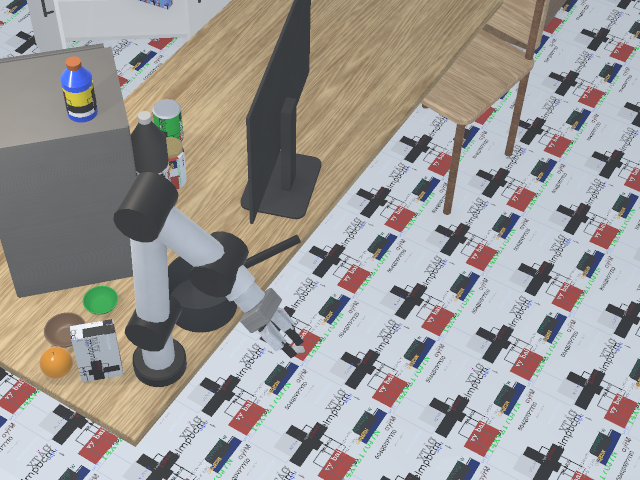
| deeper of the bowl located at (61, 328) and pixel (222, 421) | Pixel (222, 421). |
| distance camera to the can located at (168, 118) | 2.93 meters. |
| the monitor located at (280, 127) or the bottle located at (78, 91) farther away | The monitor. |
| range the bottle located at (78, 91) to the bowl located at (61, 328) | 0.60 meters. |
| pixel (23, 170) camera distance | 2.38 meters. |
| pixel (68, 345) depth estimate | 2.56 meters. |
